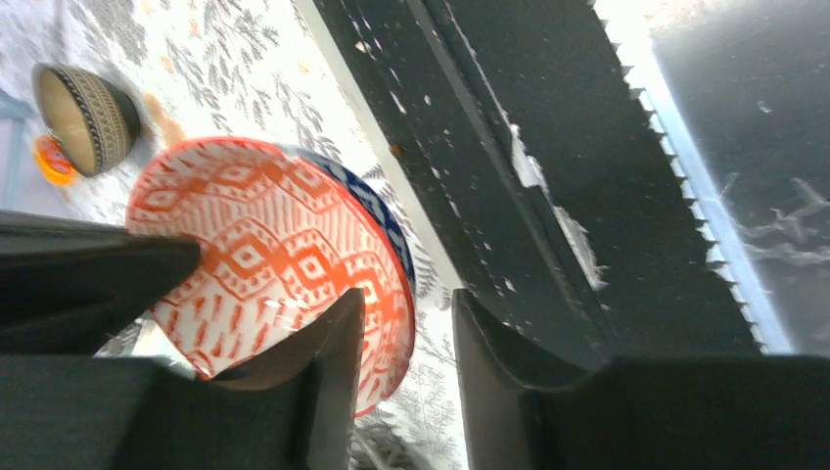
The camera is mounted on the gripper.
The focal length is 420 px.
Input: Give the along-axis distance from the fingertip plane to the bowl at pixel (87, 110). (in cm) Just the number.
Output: 26.3
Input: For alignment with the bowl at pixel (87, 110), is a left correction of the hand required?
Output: yes
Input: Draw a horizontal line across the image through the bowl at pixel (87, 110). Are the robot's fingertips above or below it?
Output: below
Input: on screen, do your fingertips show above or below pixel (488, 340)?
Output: above
